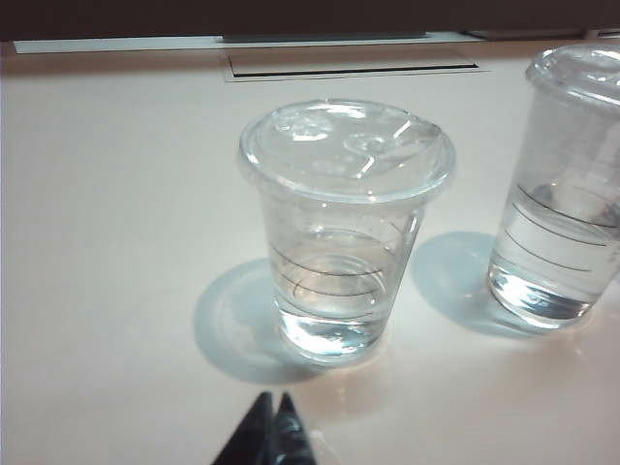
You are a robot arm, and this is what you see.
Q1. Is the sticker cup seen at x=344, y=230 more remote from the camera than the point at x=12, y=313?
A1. No

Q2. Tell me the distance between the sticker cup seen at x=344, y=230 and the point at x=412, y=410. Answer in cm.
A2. 11.5 cm

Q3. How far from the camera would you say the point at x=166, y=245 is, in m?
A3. 0.327 m

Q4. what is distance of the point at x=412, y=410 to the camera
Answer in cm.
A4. 23.1 cm

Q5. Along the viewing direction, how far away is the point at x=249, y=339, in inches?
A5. 10.3 in

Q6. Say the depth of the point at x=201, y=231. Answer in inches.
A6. 13.5 in

